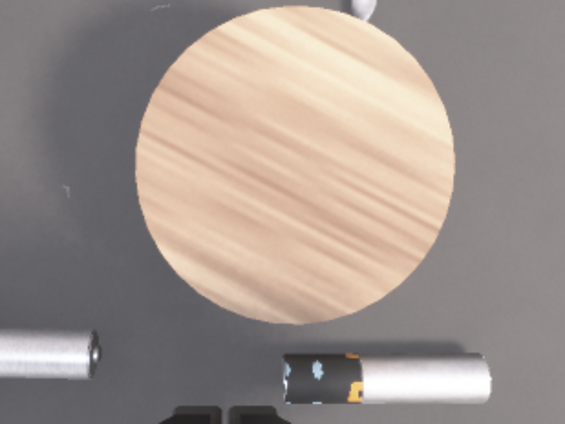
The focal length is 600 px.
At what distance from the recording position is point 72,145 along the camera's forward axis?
0.427 feet

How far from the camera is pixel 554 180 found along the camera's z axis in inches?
5.52

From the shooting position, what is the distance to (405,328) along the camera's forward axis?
143mm

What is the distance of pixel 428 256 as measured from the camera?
14.1 cm

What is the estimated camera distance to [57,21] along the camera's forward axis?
4.95 inches

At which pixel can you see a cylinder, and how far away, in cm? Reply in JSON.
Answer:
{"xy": [295, 165], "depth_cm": 10.4}

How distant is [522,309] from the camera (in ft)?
0.473

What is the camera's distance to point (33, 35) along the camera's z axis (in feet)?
0.413
